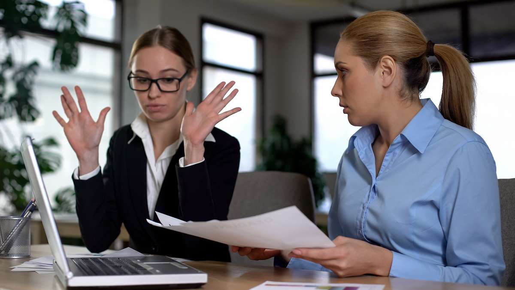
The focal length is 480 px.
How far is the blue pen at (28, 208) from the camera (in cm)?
134.7
